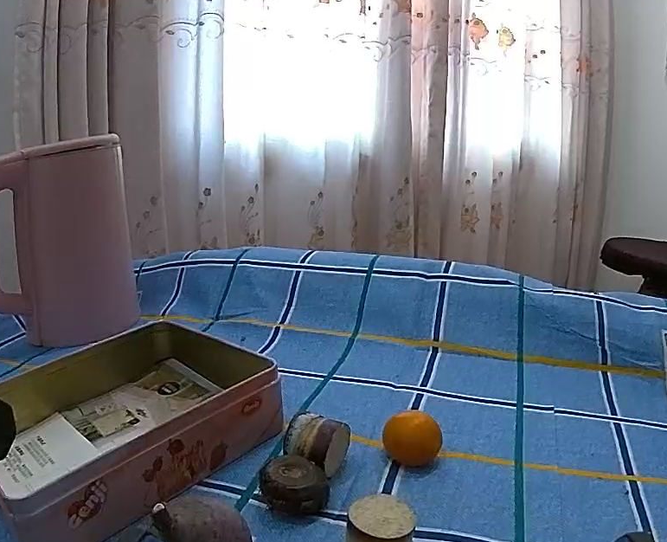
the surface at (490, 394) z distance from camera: 0.395 m
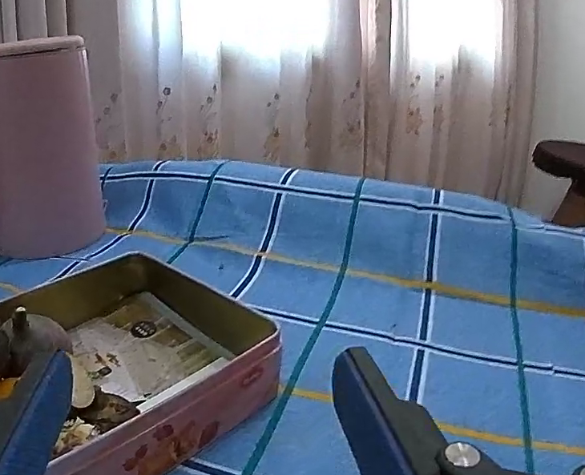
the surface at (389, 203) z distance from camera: 0.462 m
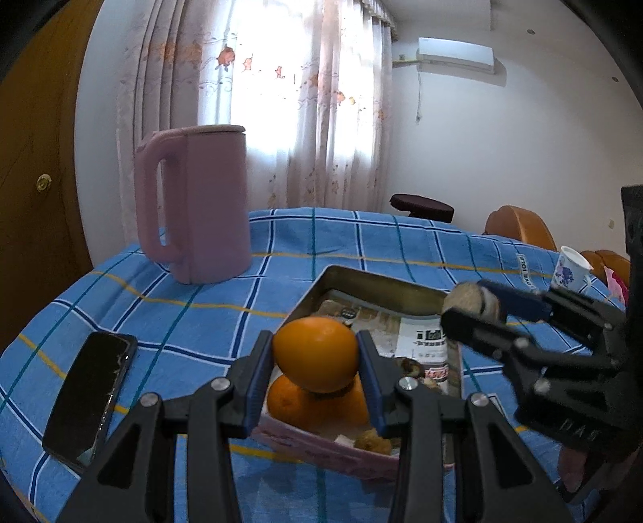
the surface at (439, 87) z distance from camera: 1.743 m
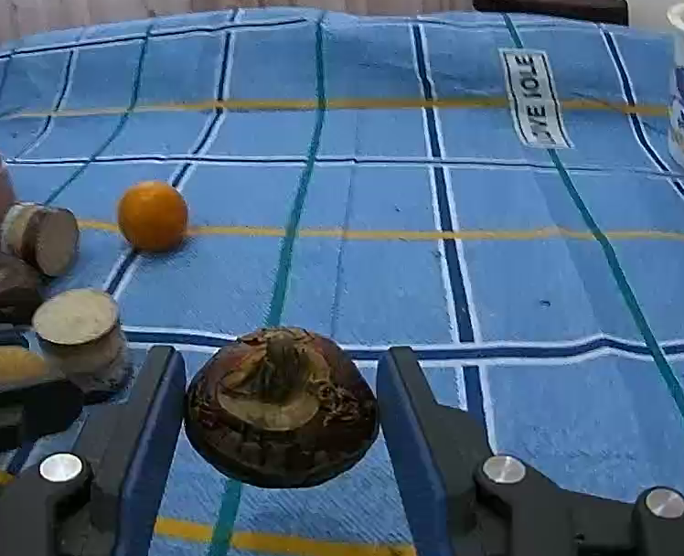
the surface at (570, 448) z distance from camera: 0.163 m
